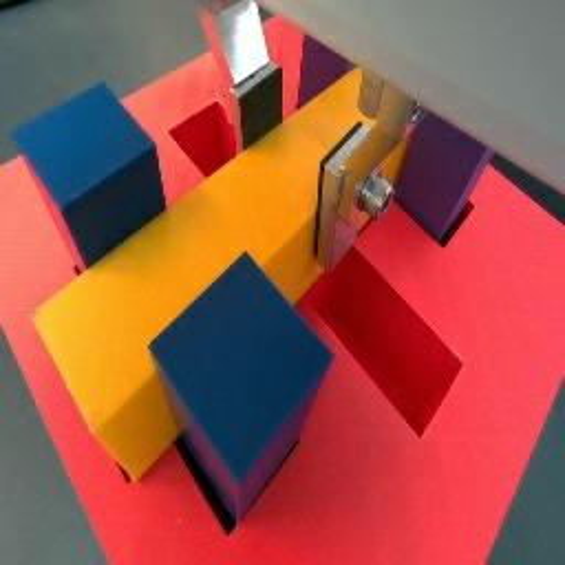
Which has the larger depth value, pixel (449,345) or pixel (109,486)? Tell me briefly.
Of the pair pixel (449,345) and pixel (109,486), the one farther out is pixel (449,345).
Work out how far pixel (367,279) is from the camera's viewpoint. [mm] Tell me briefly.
The camera is separated from pixel (367,279) by 167 mm.
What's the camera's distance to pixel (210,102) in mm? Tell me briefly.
From the lens, pixel (210,102) is about 199 mm away.
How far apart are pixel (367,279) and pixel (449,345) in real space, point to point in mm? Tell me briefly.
The distance from pixel (367,279) to pixel (449,345) is 42 mm.
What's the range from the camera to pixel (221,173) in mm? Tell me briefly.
Seen from the camera, pixel (221,173) lies at a depth of 129 mm.
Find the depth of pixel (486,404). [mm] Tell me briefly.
Along the camera's viewing axis, pixel (486,404) is 137 mm out.
